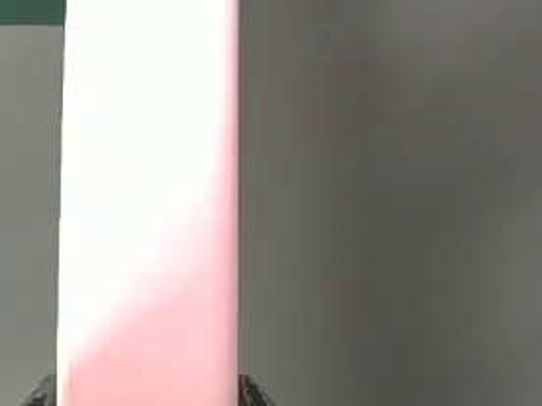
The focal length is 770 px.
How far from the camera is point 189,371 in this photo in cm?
10.7

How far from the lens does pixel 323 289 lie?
0.171 metres

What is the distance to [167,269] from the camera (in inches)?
4.33

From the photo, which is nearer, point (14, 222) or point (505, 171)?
point (505, 171)

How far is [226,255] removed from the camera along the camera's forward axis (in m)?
0.112

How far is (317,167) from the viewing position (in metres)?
0.177

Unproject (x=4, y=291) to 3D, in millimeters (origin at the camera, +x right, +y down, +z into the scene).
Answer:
(-79, 26, 219)

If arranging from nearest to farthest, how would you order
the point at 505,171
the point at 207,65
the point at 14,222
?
1. the point at 207,65
2. the point at 505,171
3. the point at 14,222

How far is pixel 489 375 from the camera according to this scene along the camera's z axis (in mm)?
152

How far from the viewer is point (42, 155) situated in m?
0.220

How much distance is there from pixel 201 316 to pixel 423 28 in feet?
0.298

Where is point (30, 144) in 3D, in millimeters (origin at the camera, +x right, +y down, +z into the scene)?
(-71, -17, 223)

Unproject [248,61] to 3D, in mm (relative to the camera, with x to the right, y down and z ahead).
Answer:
(-6, -34, 190)

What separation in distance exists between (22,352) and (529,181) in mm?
141

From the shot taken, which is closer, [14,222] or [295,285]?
[295,285]

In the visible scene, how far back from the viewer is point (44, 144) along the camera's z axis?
22.0 centimetres

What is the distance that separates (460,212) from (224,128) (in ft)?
0.210

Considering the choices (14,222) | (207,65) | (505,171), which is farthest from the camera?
(14,222)

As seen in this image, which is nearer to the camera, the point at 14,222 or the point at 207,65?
the point at 207,65

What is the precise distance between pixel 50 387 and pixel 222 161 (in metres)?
0.049

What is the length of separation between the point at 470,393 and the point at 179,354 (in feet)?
0.232

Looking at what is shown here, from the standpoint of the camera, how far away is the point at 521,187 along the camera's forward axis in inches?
6.12
